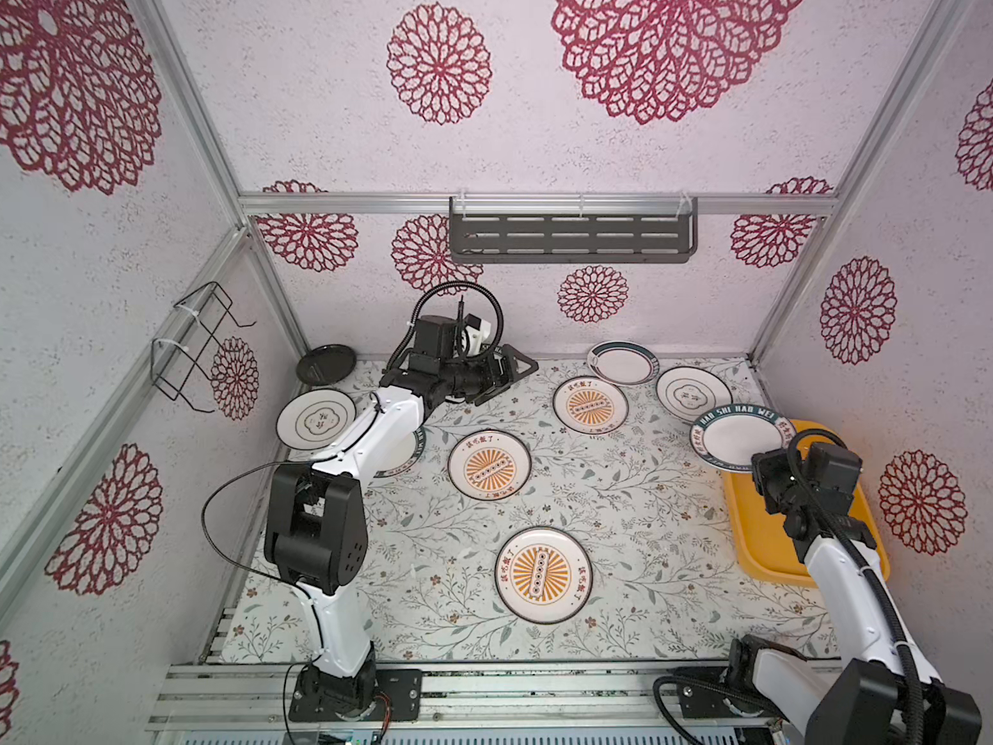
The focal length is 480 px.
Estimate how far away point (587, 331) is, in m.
1.249
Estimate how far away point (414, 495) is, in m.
0.992
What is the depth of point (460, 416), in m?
1.124
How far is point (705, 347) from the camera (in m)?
1.292
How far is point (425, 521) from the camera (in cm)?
95.3
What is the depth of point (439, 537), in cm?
93.2
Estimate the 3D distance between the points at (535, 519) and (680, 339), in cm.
65.7
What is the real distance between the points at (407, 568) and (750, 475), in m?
0.633
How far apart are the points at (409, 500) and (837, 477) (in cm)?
73.7
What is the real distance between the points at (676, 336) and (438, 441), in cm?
68.4
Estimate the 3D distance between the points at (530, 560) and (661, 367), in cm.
62.2
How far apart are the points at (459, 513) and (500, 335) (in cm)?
40.8
